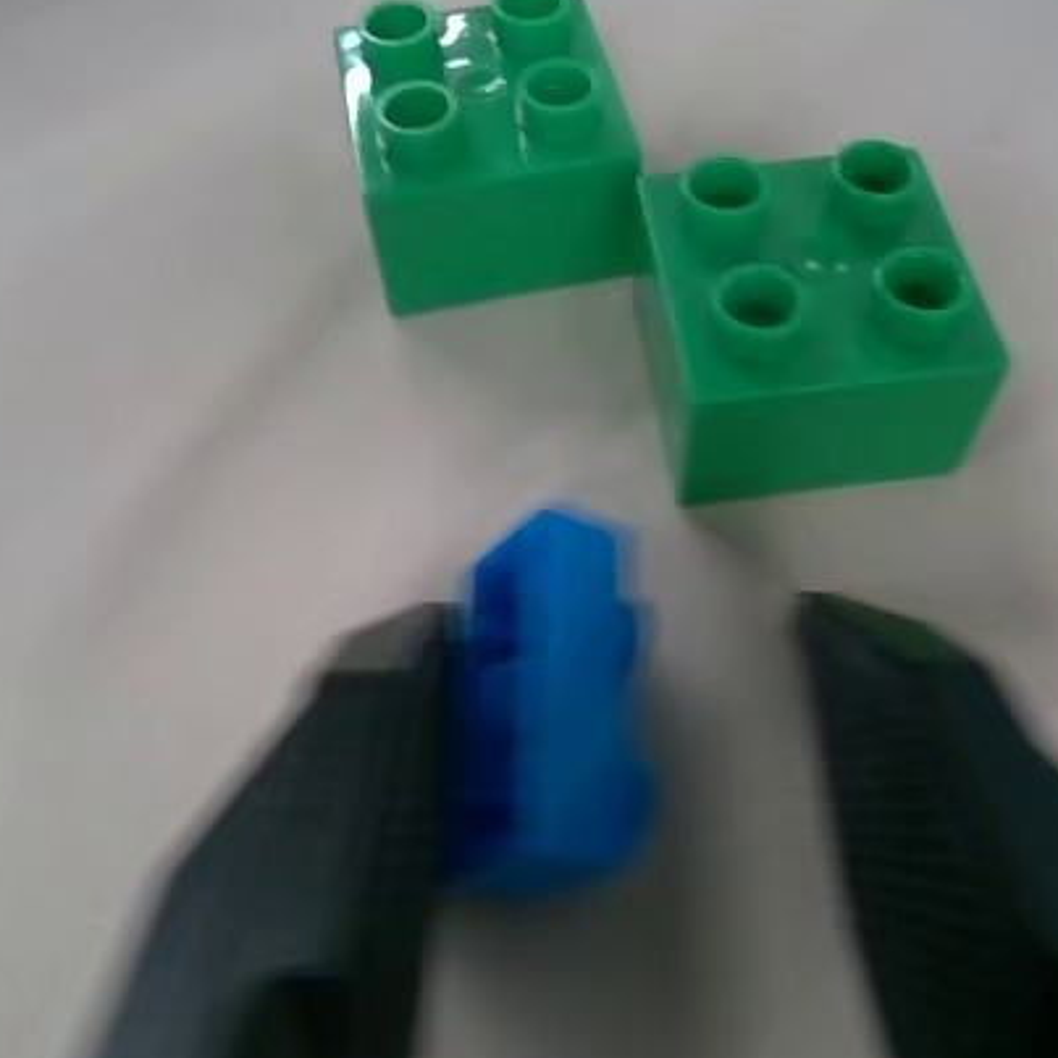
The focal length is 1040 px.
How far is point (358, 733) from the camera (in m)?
0.073
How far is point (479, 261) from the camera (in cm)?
12.8
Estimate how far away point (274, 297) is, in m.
0.136
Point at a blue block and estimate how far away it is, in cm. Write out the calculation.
Position in the image: (552, 788)
Endpoints: (549, 890), (567, 515)
Span in the image = √((567 − 549)² + (890 − 515)²) = 375 px
Actual span ≈ 3.2 cm
Depth = focal length × actual span ÷ span in the image = 1040 × 3.2 ÷ 375 = 8.9 cm
